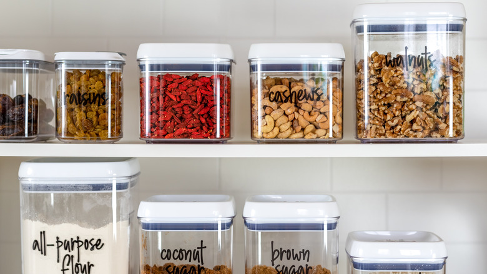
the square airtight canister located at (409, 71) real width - 13.1 cm
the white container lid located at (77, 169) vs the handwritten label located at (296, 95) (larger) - the white container lid
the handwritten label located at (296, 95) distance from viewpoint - 85.5 cm
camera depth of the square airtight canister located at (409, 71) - 84.7 cm
